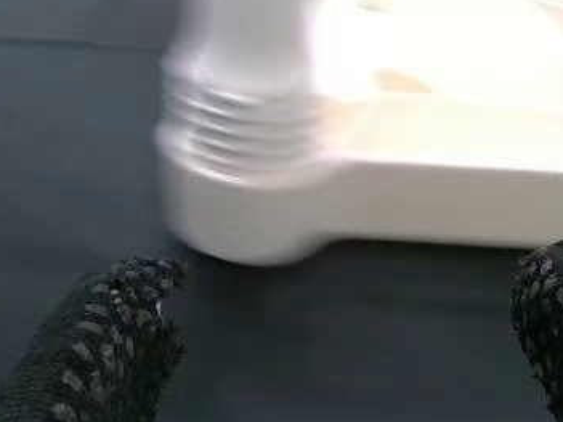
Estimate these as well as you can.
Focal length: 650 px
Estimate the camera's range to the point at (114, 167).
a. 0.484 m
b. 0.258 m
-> b
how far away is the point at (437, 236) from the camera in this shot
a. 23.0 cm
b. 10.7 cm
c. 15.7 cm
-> a
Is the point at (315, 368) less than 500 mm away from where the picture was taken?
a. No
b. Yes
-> b
